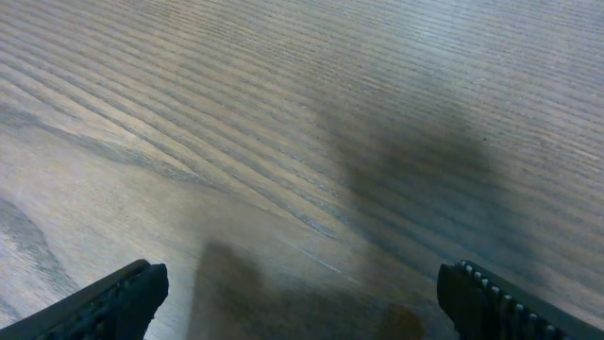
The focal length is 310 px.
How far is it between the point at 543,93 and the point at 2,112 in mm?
285

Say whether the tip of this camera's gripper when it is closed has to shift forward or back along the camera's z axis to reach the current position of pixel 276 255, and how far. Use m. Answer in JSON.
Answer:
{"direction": "forward", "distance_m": 0.032}

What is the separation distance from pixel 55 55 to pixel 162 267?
173 mm

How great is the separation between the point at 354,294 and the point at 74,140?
159 mm

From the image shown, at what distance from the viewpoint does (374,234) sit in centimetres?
12.7

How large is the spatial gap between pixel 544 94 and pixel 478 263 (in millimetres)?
89

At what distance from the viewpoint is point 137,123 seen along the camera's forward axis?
6.27 inches

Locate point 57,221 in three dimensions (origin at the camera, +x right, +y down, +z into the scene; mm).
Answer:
(-116, 24, 143)

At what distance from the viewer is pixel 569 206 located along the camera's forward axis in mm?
123

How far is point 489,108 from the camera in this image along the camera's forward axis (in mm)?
144

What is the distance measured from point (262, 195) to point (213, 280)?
0.04 m

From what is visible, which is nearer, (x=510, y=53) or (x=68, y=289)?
(x=68, y=289)

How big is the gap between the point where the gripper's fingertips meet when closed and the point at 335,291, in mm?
31

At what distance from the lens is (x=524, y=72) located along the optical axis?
0.493ft

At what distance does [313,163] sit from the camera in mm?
141

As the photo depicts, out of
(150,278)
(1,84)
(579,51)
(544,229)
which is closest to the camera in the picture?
(150,278)

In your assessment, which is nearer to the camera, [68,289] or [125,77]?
[68,289]

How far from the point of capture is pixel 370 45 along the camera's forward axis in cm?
16.5

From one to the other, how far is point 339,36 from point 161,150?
112 millimetres

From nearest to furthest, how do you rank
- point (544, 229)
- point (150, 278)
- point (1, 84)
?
1. point (150, 278)
2. point (544, 229)
3. point (1, 84)

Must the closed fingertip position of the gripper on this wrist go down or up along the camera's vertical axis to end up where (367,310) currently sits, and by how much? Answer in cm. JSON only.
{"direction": "down", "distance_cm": 2.0}

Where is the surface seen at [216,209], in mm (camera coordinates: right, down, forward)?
(-39, 17, 137)

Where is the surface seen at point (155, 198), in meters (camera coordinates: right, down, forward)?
(-0.069, 0.013, 0.142)

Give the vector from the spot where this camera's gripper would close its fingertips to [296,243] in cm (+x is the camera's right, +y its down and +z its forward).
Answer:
(-0.2, -0.3, 3.3)

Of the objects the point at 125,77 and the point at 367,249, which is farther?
the point at 125,77

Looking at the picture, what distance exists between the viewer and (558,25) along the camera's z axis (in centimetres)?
16.0

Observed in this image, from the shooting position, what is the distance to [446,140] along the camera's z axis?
140mm
